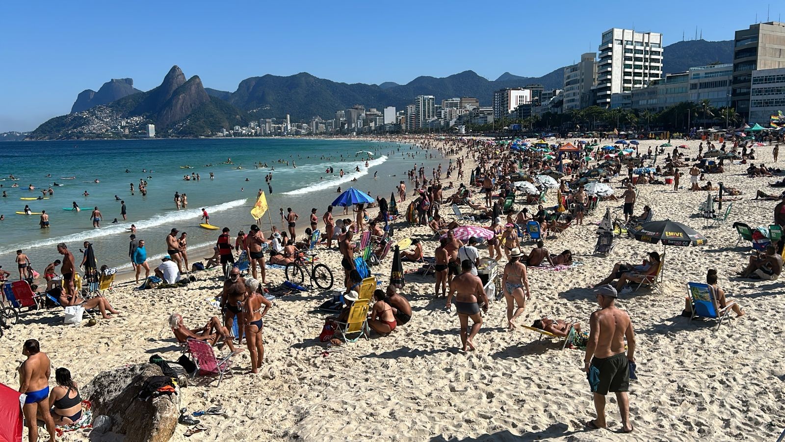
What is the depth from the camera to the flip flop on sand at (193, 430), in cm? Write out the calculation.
Edges: (183, 434), (204, 426)
Actual size parallel to the image plane ≈ 22.3 cm
Size in pixels = √((204 − 183)² + (434 − 426)²) = 22 px
Focal length ≈ 520 px
Depth = focal length × actual size / size in pixels = 520 × 22.3 / 22 = 527.1 cm
